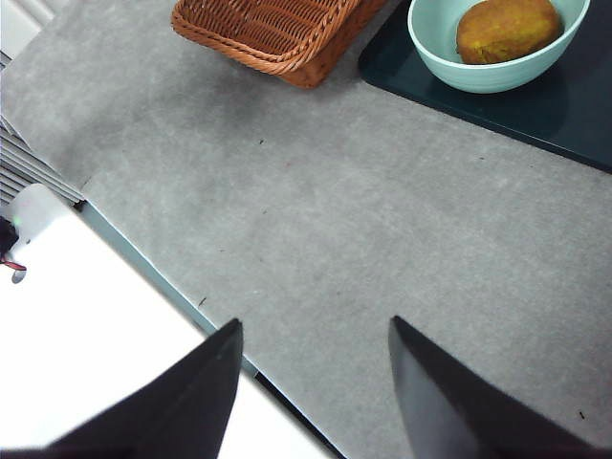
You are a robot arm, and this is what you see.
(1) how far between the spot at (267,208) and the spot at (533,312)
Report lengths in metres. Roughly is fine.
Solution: It's about 0.22 metres.
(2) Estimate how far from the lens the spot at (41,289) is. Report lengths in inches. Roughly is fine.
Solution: Depth: 17 inches.
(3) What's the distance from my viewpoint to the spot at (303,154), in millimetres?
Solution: The camera is 387 millimetres from the spot at (303,154).
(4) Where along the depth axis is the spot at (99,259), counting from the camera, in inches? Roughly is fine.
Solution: 16 inches from the camera.
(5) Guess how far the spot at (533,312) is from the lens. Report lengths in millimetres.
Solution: I'd estimate 272 millimetres.
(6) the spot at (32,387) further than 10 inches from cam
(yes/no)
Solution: yes
